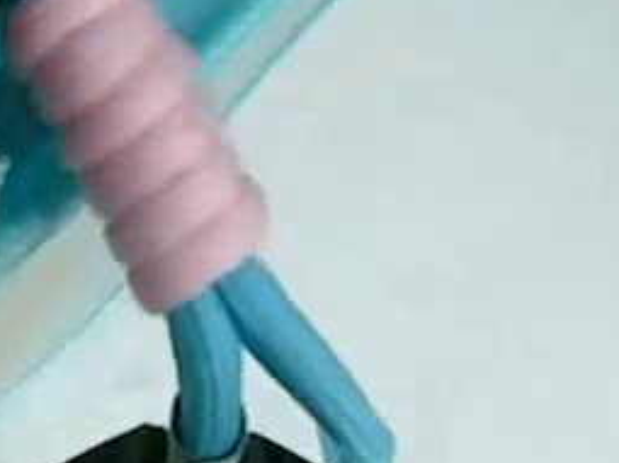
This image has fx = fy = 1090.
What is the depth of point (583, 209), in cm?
41.1
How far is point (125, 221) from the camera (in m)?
0.12
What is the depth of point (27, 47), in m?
0.11
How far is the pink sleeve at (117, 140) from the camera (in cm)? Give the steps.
Real span ≈ 1.6 cm
Opposite edges: (71, 164), (202, 96)
Apparent span = √((202 - 71)² + (164 - 96)²) = 148 px
Distance from the camera = focal length · real span / apparent span = 1090 · 1.6 / 148 = 11.8 cm
